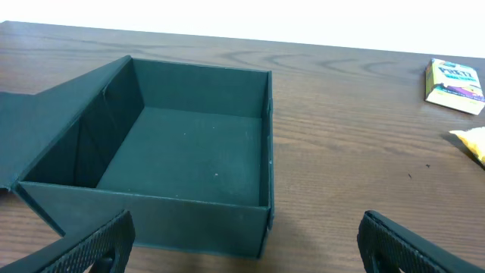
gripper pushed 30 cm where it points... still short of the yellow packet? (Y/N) N
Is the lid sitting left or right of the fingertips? left
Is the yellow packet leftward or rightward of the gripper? right
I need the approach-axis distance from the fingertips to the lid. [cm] 14.5
